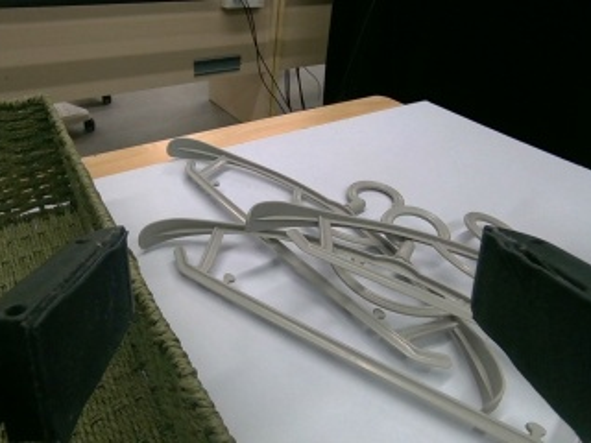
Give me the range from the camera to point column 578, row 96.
Its depth is about 103.1 cm.

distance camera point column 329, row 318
I'd estimate 32.0 cm.

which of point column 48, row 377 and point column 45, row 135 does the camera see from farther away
Point column 45, row 135 is more distant.

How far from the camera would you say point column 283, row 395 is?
The camera is 26.2 cm from point column 283, row 395.

